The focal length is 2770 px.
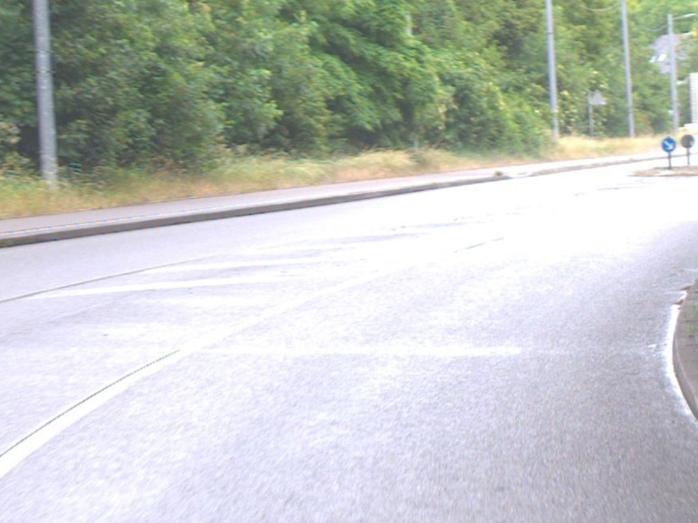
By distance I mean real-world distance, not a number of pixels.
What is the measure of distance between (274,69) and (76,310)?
146 ft

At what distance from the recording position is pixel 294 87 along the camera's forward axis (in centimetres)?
6746

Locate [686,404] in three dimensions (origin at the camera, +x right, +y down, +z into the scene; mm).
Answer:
(1960, 826, 16325)

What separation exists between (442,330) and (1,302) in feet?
14.6

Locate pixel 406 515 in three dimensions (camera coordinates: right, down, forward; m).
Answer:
(0.24, 1.05, 11.59)

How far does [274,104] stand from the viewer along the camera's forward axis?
66189 millimetres

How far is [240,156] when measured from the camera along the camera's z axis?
64135 mm

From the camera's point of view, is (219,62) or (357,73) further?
(357,73)

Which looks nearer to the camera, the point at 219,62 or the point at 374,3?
the point at 219,62

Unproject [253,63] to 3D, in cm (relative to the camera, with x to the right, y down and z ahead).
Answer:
(-232, -478, 6725)

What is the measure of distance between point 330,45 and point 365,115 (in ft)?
7.38

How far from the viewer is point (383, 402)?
642 inches

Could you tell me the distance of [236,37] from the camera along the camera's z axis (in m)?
67.6

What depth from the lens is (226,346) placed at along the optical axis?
19.8 meters

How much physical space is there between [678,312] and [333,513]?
41.4ft

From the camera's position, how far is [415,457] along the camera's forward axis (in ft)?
44.9

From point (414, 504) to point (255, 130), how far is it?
54.4 meters

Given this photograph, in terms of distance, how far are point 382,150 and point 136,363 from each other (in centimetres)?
6144

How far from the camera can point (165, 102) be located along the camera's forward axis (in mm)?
56786

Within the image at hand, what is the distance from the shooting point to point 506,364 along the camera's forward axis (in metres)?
18.7
